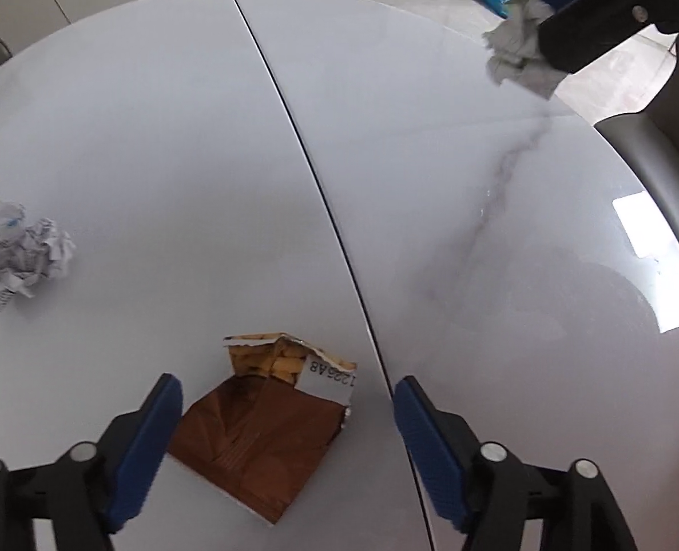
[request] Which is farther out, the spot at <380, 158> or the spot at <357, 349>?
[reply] The spot at <380, 158>
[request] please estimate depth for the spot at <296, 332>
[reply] About 131 millimeters
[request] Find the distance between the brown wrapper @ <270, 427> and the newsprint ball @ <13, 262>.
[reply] About 135 millimeters
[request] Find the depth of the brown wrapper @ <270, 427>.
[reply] About 106 millimeters
